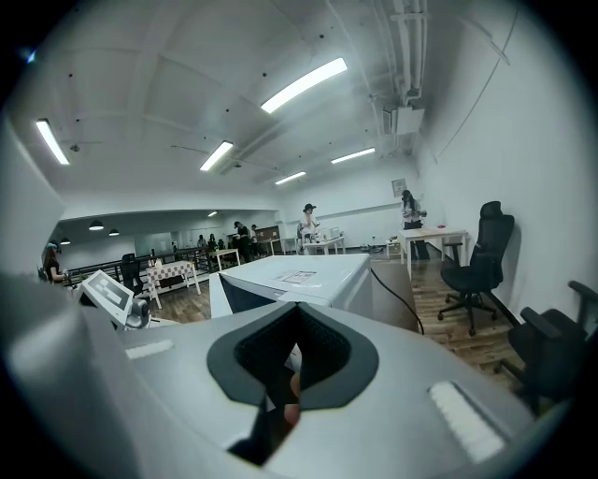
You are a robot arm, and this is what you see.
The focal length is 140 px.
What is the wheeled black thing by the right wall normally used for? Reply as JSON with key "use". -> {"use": "sitting"}
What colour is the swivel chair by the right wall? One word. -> Black
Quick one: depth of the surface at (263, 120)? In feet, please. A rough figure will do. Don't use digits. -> eight feet
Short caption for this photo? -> Fisheye view of a white-walled workspace
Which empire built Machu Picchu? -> The Inca Empire
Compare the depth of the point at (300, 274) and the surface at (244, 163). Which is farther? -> the surface at (244, 163)
